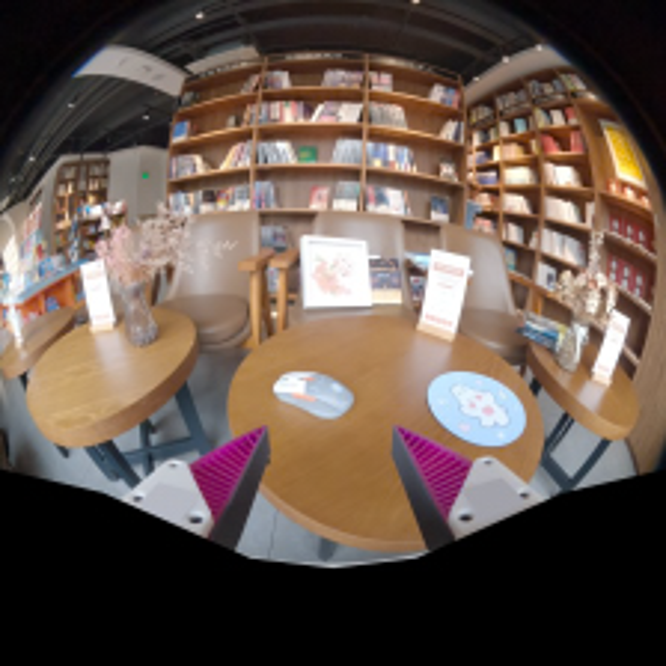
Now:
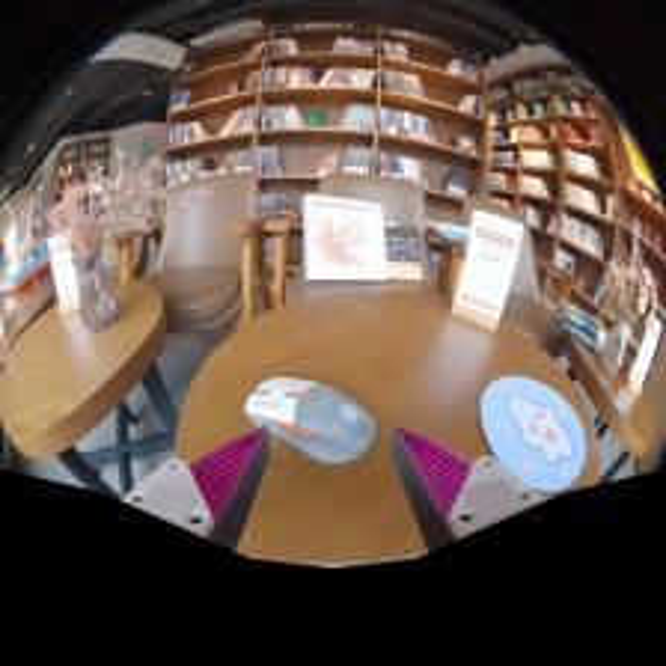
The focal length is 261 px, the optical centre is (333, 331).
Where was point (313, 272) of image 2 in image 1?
[310, 300]
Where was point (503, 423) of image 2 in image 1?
[446, 401]
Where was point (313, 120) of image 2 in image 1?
[305, 155]
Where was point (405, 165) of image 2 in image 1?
[391, 195]
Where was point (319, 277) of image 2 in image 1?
[315, 305]
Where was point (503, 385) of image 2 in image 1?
[451, 377]
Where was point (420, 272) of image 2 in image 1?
[400, 296]
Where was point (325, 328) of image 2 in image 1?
[321, 343]
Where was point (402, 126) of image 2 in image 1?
[387, 158]
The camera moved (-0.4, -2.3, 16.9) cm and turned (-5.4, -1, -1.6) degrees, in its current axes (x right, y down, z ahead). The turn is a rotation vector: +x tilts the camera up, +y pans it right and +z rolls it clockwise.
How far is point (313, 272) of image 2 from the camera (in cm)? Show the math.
Match in image 1: (310, 300)
Lens distortion: small
With the camera's turn undone = (310, 300) rotated by (5.4, 1, 1.6) degrees = (315, 274)
Disparity in x = 315 − 313 = 2 px, too small to triangulate
Estimated depth ≈ 80.9 cm
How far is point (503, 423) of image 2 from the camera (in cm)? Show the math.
Match in image 1: (446, 401)
Lens distortion: too large to triangulate
Estimated depth ≈ 24.6 cm
